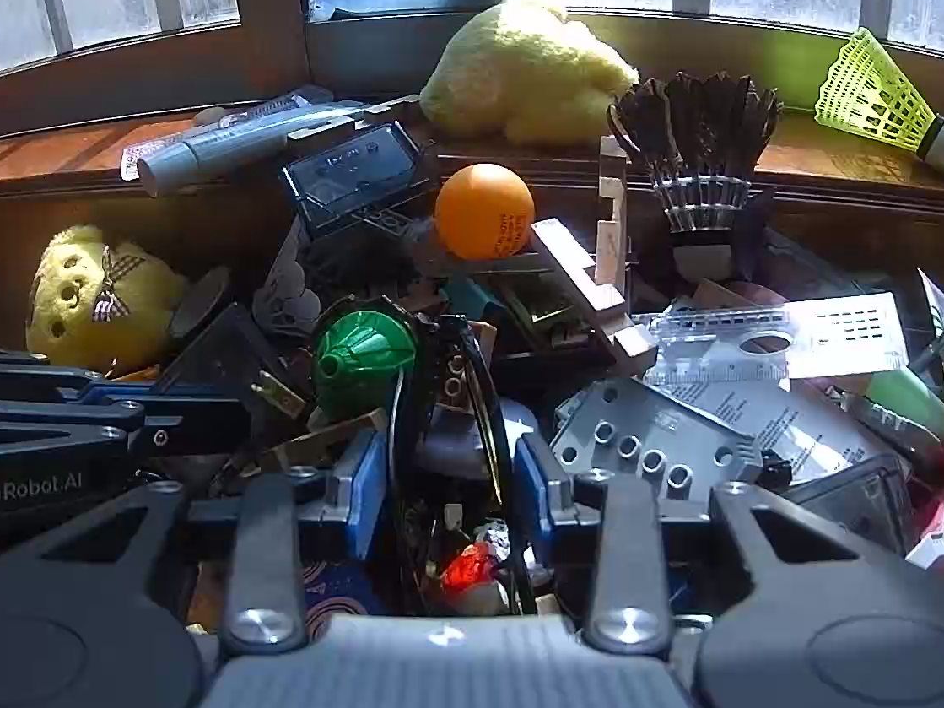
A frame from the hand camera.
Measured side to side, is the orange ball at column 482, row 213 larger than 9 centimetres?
no
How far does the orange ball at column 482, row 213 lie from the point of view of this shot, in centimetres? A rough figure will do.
The camera is 24 centimetres from the orange ball at column 482, row 213.
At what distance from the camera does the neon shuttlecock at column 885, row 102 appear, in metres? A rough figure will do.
Close to 0.25 metres.
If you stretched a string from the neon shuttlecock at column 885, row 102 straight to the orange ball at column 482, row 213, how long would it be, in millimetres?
My estimate is 217 millimetres.
